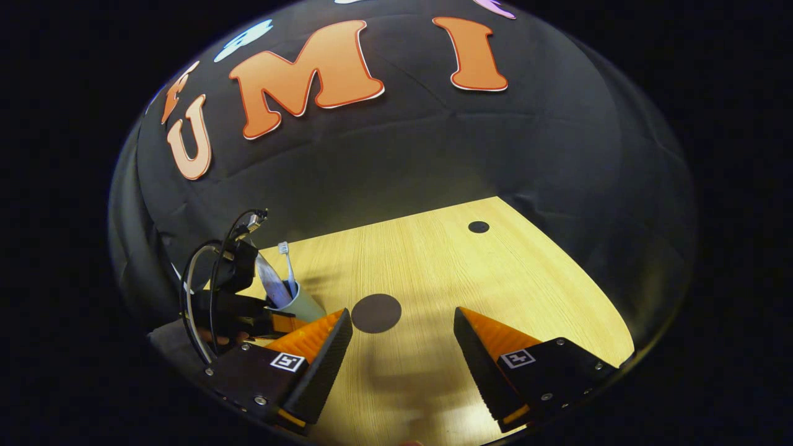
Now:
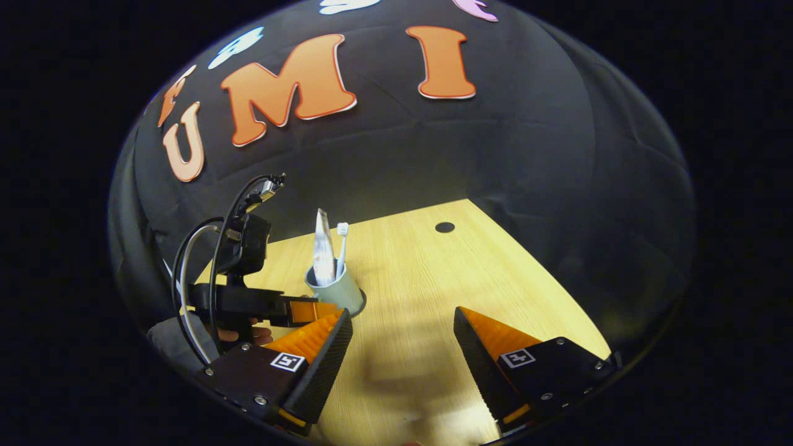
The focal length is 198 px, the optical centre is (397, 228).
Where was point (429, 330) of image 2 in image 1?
hidden
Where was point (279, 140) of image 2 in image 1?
[296, 131]
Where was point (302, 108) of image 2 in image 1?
[322, 96]
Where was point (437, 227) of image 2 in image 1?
[470, 226]
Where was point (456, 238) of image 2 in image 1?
[492, 239]
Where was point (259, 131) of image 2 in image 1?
[273, 122]
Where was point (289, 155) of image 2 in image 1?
[307, 148]
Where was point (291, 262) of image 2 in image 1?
[311, 263]
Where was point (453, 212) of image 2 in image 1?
[485, 210]
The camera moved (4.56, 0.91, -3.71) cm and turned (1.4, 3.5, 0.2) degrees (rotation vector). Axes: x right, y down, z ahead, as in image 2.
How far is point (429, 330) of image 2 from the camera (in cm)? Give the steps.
Same point in image 1: hidden, so can't triangulate
Estimated depth ≈ 25.5 cm
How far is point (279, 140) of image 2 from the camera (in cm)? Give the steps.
Same point in image 1: (296, 131)
Lens distortion: too large to triangulate
Estimated depth ≈ 40.0 cm
